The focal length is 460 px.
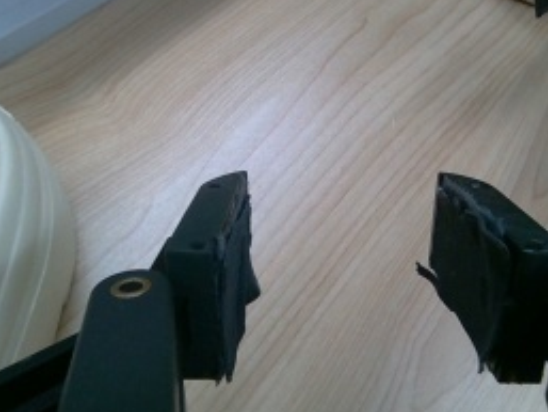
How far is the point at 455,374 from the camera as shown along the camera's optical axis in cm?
18.6

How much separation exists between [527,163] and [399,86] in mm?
80

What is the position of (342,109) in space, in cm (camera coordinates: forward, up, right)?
(22.3, 4.7, 3.3)

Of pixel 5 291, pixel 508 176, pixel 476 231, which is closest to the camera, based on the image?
pixel 476 231

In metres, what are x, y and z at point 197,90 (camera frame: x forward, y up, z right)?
(0.209, 0.052, -0.034)

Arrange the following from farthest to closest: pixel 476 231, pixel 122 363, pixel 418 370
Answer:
1. pixel 418 370
2. pixel 476 231
3. pixel 122 363

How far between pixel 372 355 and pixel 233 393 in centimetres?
5.6

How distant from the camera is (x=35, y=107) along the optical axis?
18.9 centimetres

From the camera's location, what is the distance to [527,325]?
0.075m

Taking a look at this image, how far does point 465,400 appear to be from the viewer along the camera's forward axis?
0.183 metres

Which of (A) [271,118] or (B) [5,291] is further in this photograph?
(A) [271,118]

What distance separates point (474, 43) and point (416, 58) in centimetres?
4.4

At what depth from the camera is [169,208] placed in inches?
7.30

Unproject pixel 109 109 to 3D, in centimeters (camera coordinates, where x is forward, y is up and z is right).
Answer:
(19.6, 4.0, -6.8)

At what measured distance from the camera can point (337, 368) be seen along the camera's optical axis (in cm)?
17.6

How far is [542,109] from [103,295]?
26.7 cm

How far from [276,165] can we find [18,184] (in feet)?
0.344

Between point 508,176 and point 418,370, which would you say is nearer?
point 418,370

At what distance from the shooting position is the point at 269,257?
187 mm

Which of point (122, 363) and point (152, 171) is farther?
point (152, 171)

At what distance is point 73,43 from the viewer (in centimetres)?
20.4

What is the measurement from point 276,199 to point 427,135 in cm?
8.9

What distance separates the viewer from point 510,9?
0.284 metres
